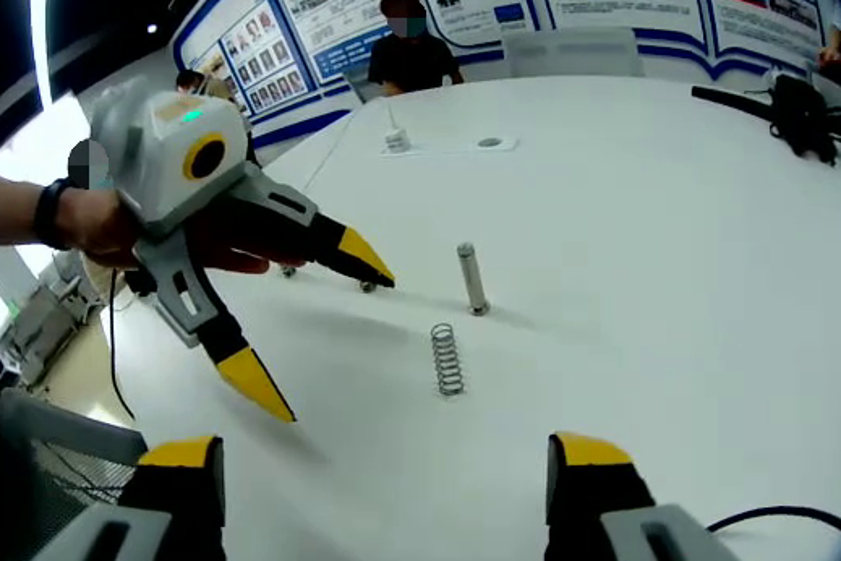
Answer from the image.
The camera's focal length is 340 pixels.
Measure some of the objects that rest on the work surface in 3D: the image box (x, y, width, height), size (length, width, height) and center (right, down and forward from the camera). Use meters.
small metal part: [457, 243, 34, 73]; [0.012, 0.008, 0.057]; [0.038, 0.001, 0.239] m

